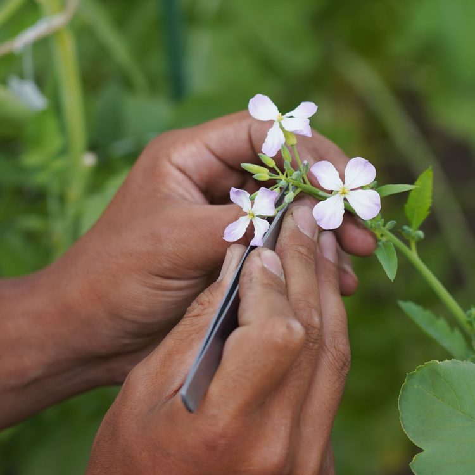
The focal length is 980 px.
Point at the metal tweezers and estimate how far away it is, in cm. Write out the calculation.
Pixel: (223, 325)
Edges: (185, 406), (282, 192)
Size in the image = sqrt((282 - 185)^2 + (406 - 192)^2) = 235 px
Physical size ≈ 9.6 cm
Distance from the camera = focal length * physical size / size in the image = 980 * 9.6 / 235 = 40.0 cm
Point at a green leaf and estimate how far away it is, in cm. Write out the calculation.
Pixel: (420, 200)
Edges: (412, 228), (428, 168)
Size in the image = sqrt((428 - 412)^2 + (228 - 168)^2) = 62 px
Physical size ≈ 2.9 cm
Distance from the camera = focal length * physical size / size in the image = 980 * 2.9 / 62 = 45.8 cm
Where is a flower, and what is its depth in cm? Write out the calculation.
Pixel: (346, 190)
Edges: (317, 223), (370, 163)
Size in the image = sqrt((370 - 317)^2 + (223 - 163)^2) = 80 px
Physical size ≈ 3.5 cm
Distance from the camera = focal length * physical size / size in the image = 980 * 3.5 / 80 = 42.9 cm
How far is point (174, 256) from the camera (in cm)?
49.5
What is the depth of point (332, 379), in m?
0.43
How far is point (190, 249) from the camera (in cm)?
48.8
